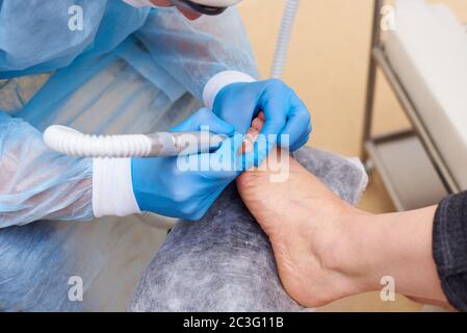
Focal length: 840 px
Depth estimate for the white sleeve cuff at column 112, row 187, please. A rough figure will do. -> 1.05 m
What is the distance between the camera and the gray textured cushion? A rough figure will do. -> 1.02 m
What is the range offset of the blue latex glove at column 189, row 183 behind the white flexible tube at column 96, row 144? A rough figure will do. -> 0.17 m
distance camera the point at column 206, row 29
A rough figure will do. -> 1.27 m
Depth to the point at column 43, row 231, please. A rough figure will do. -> 1.11 m
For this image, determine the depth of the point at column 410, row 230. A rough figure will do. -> 0.95 m
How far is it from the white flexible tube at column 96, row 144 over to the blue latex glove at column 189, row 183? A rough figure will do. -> 0.19 m
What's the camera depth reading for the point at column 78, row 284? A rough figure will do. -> 1.18 m
